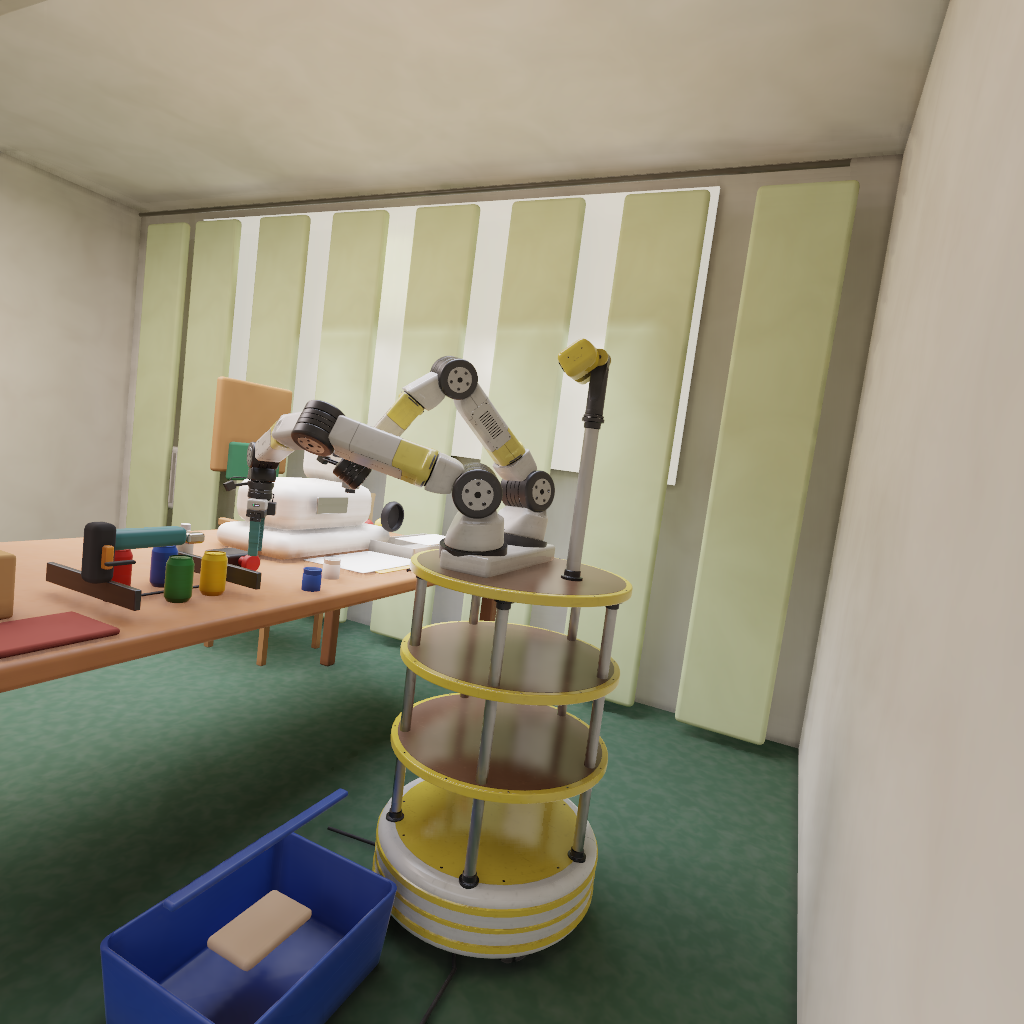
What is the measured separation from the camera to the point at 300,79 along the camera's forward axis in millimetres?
2697

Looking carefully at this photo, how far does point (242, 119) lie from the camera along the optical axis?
3.12m

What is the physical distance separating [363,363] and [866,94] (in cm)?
265.1

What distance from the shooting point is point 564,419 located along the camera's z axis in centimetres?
332.7

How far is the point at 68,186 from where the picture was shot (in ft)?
14.15

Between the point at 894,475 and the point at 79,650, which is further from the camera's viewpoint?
the point at 894,475

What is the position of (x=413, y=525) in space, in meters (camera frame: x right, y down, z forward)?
(-0.559, 0.077, 3.494)

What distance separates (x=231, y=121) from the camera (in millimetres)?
3156

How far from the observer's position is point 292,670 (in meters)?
3.06

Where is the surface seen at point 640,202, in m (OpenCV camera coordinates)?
(0.606, -1.460, 2.906)

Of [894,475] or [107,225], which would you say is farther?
[107,225]

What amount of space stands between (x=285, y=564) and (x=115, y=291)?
3.98 m

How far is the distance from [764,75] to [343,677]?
310.8cm

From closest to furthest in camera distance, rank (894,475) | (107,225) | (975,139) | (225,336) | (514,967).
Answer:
(975,139), (894,475), (514,967), (225,336), (107,225)

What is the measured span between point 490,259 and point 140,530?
2669mm

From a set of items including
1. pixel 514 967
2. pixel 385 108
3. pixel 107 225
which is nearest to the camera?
pixel 514 967

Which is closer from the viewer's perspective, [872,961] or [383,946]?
[872,961]

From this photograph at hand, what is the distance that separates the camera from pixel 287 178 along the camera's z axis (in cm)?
378.4

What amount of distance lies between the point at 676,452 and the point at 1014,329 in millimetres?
2451

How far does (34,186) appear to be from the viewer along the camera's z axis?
162.77 inches

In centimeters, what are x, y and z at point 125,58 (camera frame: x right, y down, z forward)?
(-170.0, -199.5, 271.0)

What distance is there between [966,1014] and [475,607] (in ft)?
4.76

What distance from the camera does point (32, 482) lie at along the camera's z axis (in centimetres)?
439.4
